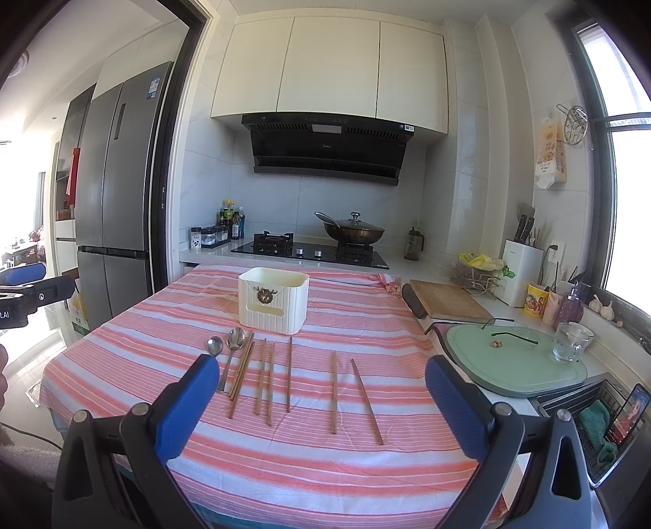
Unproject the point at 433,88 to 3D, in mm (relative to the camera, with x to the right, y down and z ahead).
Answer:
(585, -1009, 918)

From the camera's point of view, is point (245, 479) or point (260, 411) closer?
point (245, 479)

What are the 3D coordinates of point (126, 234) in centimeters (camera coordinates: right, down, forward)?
(-102.8, -24.9, 100.9)

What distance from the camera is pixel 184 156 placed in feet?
3.10

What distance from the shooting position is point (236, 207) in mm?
1557

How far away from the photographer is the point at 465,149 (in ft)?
2.97

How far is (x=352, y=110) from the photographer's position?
3.307 feet

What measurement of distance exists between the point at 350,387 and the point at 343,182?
1325 mm

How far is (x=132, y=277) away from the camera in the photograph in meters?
1.07

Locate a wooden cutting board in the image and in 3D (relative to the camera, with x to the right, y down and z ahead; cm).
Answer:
(450, 299), at (41.1, 5.8, 71.9)

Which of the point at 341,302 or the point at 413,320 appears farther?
the point at 341,302

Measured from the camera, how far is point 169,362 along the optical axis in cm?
41.8

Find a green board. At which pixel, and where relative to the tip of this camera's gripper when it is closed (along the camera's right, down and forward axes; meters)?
[512, 361], offset (0.397, 0.130, 0.259)

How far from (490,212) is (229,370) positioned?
1190mm

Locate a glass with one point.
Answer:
(570, 342)

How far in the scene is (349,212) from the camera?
59.98 inches

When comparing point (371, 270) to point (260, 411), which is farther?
point (371, 270)

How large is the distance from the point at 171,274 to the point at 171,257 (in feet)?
0.28

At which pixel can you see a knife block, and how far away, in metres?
(520, 268), 0.722 metres

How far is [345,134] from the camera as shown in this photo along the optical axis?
1.19 metres

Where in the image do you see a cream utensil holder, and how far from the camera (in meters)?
(274, 299), 0.573 meters

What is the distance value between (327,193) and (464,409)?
1.55 metres

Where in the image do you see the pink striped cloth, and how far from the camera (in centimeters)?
(123, 353), 39.7 centimeters
